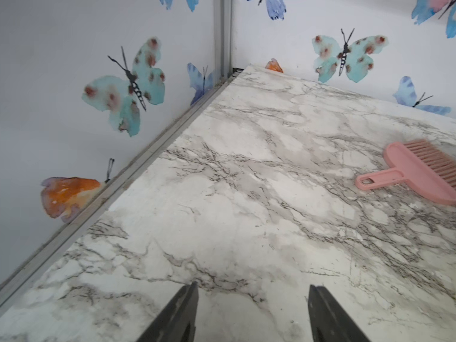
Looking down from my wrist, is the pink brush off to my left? nope
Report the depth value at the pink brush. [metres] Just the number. 0.30
